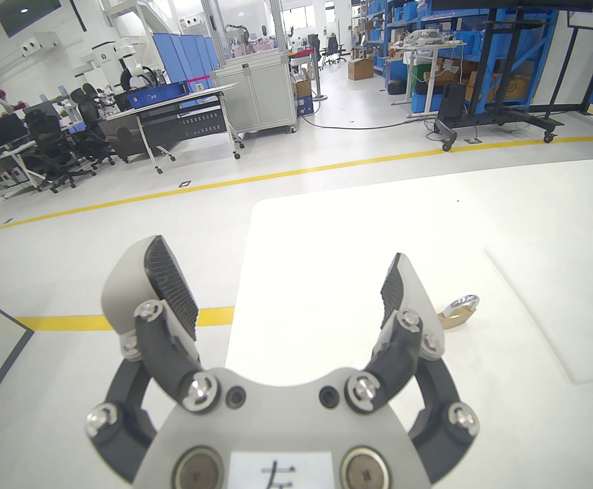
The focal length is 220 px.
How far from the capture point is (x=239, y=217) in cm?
191.8

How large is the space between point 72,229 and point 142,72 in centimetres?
252.4

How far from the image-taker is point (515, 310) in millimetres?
261

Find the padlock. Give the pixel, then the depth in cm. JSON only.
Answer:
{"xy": [458, 313], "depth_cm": 24.4}

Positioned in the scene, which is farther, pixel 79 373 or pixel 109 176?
pixel 109 176

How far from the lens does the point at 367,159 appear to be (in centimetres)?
221.8

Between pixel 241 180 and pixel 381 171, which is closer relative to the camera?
pixel 381 171

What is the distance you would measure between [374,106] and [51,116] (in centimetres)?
538.9

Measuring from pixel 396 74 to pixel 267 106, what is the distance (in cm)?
264.0

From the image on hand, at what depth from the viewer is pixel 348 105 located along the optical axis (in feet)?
12.323

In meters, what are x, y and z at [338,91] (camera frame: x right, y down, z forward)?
(1.082, -3.314, 4.659)

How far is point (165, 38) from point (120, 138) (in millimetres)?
5289

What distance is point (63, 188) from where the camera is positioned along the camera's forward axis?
11.557 feet

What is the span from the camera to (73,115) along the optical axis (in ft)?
12.429

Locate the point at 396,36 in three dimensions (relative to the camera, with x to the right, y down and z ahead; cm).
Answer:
(228.6, -442.1, 436.1)

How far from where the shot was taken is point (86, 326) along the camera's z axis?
1.321 meters

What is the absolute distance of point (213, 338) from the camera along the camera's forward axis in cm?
116.5

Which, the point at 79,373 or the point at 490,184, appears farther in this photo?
the point at 79,373

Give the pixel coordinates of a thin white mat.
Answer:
(533, 315)
